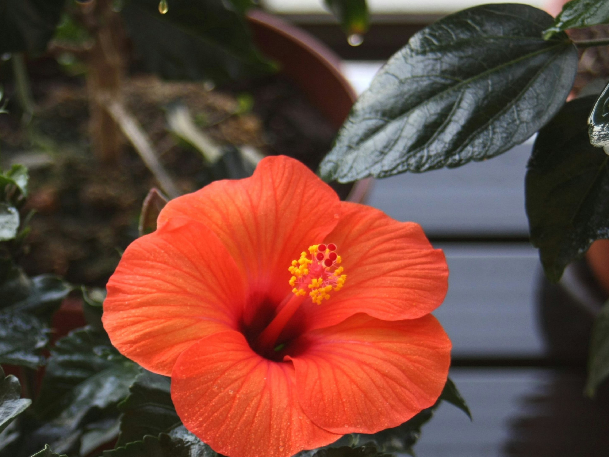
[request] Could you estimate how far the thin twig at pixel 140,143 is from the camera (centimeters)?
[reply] 57.9 centimeters, roughly.
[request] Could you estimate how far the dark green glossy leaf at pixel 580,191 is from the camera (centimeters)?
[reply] 38.3 centimeters, roughly.
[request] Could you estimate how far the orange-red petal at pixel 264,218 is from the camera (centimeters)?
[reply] 36.7 centimeters, roughly.
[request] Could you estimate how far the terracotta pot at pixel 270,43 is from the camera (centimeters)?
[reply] 66.4 centimeters, roughly.
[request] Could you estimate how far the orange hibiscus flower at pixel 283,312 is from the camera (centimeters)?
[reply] 37.6 centimeters, roughly.
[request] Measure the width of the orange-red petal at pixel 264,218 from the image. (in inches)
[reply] Best guess: 2.4 inches.
